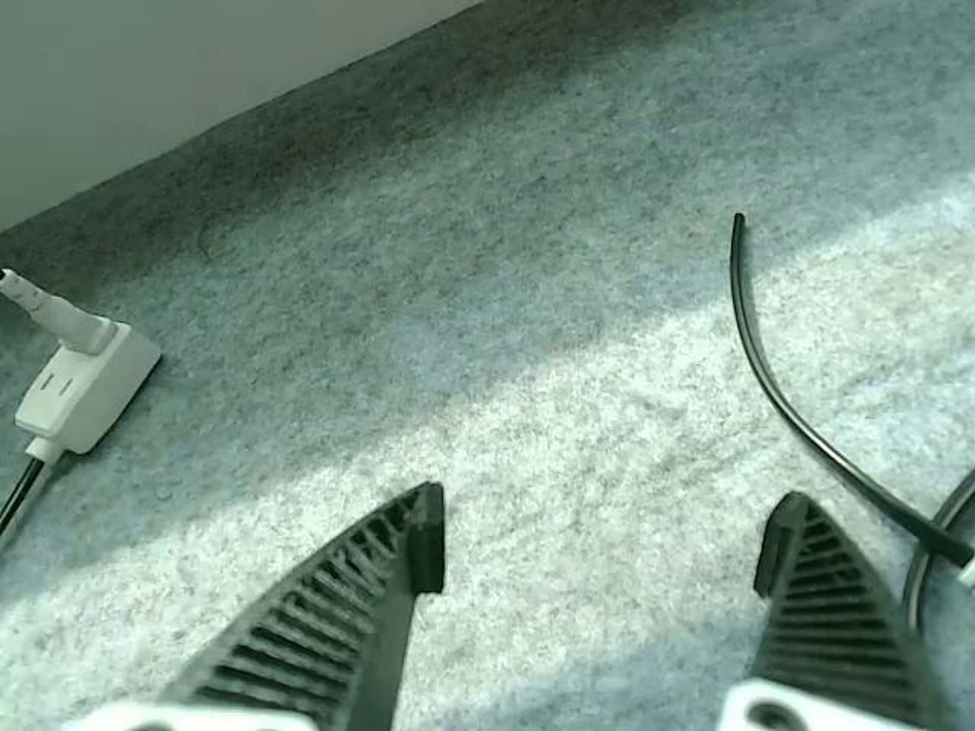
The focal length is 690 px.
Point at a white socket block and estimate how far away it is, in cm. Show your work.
Position in the image: (83, 392)
Edge pixels: (48, 439), (128, 326)
Size in pixels = √((128 - 48)² + (439 - 326)²) = 138 px
True size ≈ 4.9 cm
Depth = focal length · true size / size in pixels = 690 · 4.9 / 138 = 24.5 cm
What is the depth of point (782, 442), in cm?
17.5
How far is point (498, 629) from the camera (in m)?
0.171
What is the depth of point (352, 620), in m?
0.092
